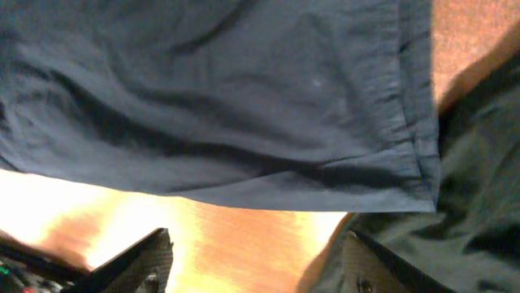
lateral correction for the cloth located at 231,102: Left by 1.0 inches.
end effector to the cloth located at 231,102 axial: 6.9 inches.
